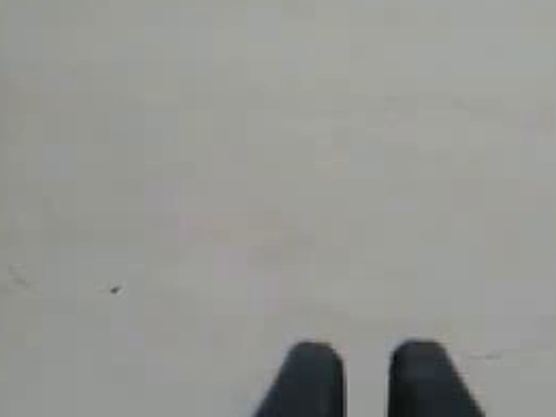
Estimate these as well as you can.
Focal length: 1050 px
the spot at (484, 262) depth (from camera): 39.4 cm
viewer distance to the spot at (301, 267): 39.6 cm
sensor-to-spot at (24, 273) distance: 40.0 cm
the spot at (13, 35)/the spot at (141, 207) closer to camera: The spot at (141, 207)
